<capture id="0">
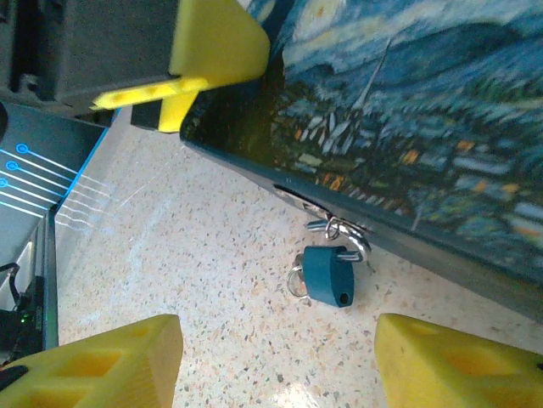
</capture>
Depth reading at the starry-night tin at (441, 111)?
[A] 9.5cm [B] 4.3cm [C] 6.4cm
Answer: [C] 6.4cm
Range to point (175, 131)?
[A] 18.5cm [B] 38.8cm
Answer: [A] 18.5cm
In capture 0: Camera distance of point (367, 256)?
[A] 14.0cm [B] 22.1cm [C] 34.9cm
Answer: [A] 14.0cm
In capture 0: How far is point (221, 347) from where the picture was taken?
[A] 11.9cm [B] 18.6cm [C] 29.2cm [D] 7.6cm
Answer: [B] 18.6cm
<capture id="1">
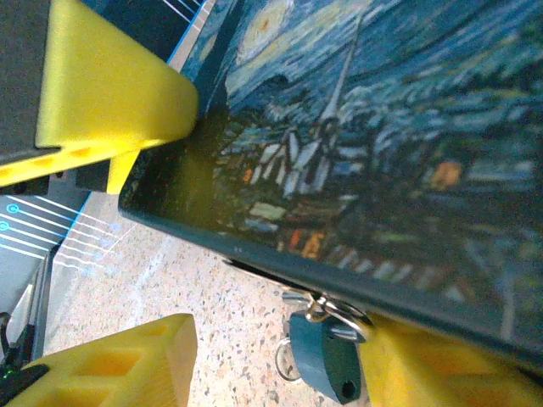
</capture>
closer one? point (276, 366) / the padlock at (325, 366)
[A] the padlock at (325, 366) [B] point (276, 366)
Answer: [A] the padlock at (325, 366)
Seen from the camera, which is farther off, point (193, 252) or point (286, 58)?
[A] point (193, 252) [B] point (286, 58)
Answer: [A] point (193, 252)
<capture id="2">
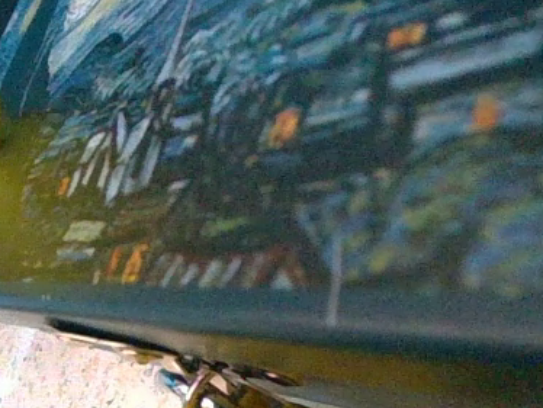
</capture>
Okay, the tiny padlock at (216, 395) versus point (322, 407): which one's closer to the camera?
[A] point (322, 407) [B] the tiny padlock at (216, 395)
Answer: [B] the tiny padlock at (216, 395)
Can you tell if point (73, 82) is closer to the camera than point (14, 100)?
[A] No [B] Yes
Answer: [B] Yes
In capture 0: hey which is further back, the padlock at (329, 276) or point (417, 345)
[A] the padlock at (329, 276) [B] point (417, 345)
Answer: [A] the padlock at (329, 276)
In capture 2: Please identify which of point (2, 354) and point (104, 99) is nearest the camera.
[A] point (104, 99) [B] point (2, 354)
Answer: [A] point (104, 99)
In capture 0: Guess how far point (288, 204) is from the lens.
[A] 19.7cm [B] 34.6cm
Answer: [A] 19.7cm
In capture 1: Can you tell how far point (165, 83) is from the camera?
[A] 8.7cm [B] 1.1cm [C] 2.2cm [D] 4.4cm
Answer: [A] 8.7cm
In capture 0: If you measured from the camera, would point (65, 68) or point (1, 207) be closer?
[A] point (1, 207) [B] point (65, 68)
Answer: [B] point (65, 68)
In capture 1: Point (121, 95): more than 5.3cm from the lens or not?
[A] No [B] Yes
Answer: [B] Yes
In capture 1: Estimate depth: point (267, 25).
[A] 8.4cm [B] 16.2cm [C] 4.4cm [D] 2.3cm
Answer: [A] 8.4cm
